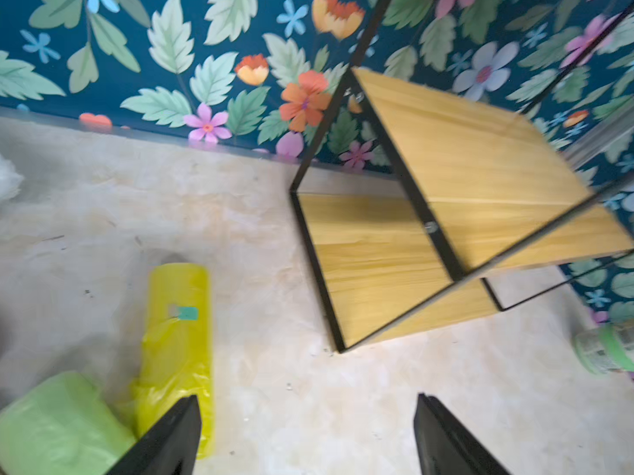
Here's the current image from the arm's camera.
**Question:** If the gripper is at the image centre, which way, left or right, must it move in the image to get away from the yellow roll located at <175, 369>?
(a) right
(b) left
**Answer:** a

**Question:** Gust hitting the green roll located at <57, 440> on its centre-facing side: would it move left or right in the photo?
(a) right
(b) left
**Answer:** b

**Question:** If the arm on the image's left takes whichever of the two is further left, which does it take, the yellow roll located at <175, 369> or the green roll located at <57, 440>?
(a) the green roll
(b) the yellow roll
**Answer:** a

